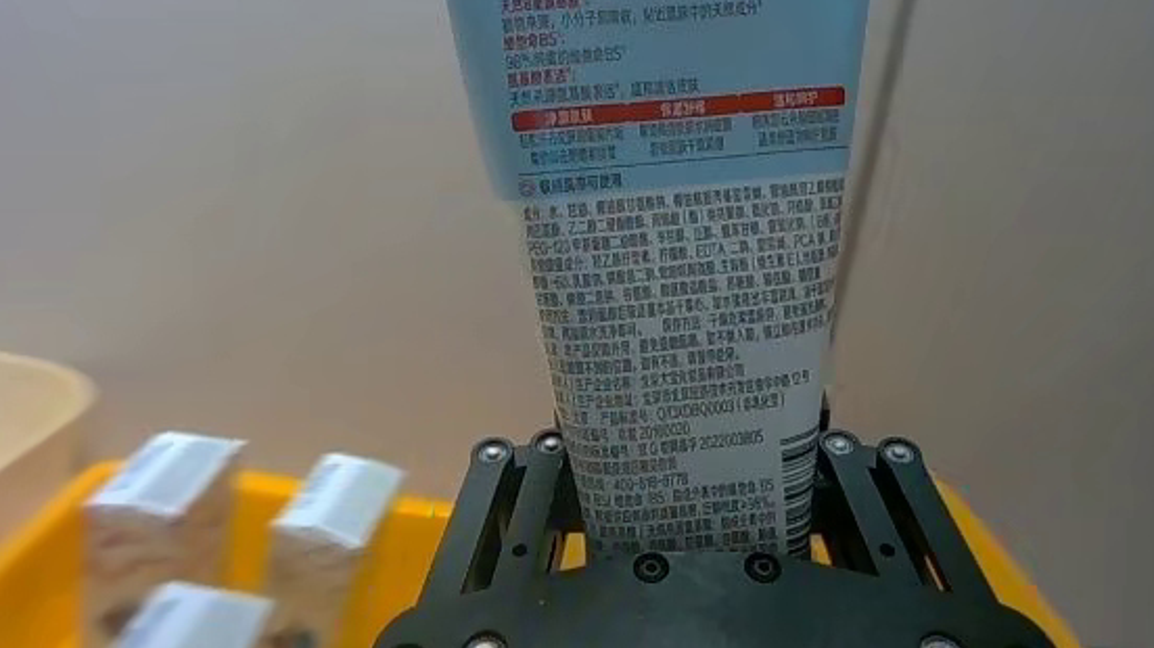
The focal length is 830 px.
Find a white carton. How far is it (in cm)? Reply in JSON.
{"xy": [155, 525], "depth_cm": 30.6}
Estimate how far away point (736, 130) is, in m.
0.110
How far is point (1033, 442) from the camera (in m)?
0.483
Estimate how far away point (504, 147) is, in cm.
11.0
